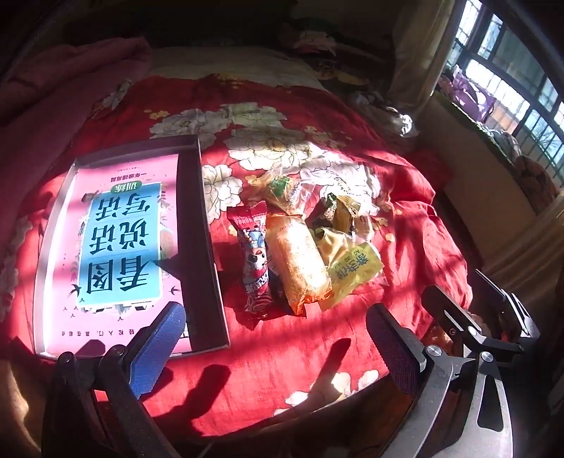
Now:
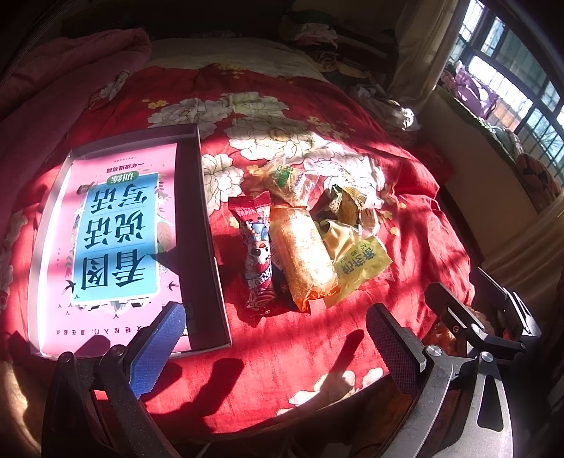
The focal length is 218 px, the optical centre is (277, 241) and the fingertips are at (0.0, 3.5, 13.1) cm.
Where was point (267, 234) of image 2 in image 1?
[263, 242]
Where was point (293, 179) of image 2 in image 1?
[289, 189]
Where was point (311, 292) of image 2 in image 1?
[306, 297]
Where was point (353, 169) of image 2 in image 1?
[348, 178]
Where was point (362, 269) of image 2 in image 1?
[356, 274]
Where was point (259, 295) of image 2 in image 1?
[256, 299]
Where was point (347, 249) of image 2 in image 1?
[340, 256]
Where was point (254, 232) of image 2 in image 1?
[251, 240]
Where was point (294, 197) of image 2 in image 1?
[291, 206]
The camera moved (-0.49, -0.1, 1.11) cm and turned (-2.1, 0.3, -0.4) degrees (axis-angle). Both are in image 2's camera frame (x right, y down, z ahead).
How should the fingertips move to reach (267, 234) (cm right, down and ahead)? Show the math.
In image 1: (263, 242)
Lens distortion: small
Without the rotation = (263, 242) rotated by (2.1, -0.3, 0.4) degrees = (262, 234)
Parallax in x = 262 − 267 = -5 px, too small to triangulate
Depth by eye ≈ 17.8 cm
Right of the camera = (x − centre x) × depth / focal length = (267 − 277) × 17.8 / 218 = -0.8 cm
Down from the camera = (y − centre y) × depth / focal length = (234 − 241) × 17.8 / 218 = -0.6 cm
From the fingertips = (right, down, depth) − fingertips = (-0.8, -0.6, 17.8) − (0.0, 3.5, 13.1) = (-0.8, -4.1, 4.7) cm
Between the fingers? no
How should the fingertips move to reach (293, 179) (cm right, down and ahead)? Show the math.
In image 1: (289, 189)
Lens distortion: small
Without the rotation = (289, 189) rotated by (2.1, -0.3, 0.4) degrees = (288, 181)
Parallax in x = 288 − 293 = -5 px, too small to triangulate
Depth by eye ≈ 25.0 cm
Right of the camera ≈ 1.8 cm
Down from the camera ≈ -7.3 cm
From the fingertips = (right, down, depth) − fingertips = (1.8, -7.3, 25.0) − (0.0, 3.5, 13.1) = (1.8, -10.8, 11.9) cm
Between the fingers? no
